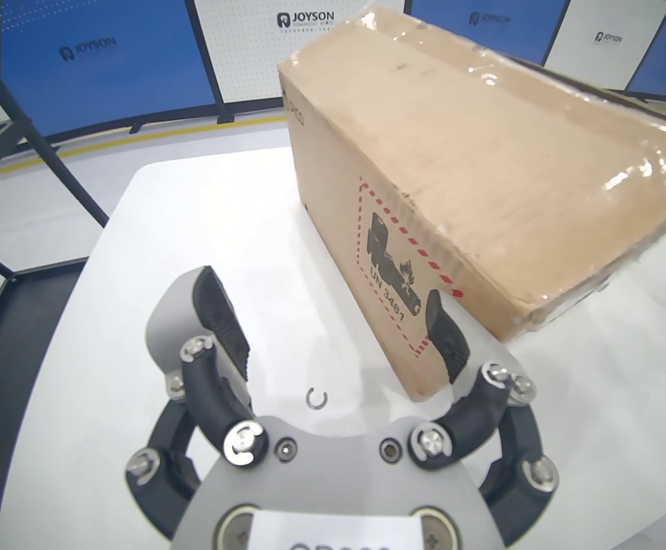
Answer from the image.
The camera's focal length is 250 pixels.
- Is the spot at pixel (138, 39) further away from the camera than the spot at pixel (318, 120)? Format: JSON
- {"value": true}
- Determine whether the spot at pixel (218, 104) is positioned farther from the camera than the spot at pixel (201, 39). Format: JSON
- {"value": true}
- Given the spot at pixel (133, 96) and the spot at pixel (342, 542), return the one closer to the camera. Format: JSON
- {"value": "spot at pixel (342, 542)"}
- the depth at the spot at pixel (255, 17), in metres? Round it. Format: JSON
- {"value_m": 1.6}
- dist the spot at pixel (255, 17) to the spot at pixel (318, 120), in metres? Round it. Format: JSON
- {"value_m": 2.3}
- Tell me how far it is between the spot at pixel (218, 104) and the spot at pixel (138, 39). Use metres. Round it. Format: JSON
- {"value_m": 0.6}
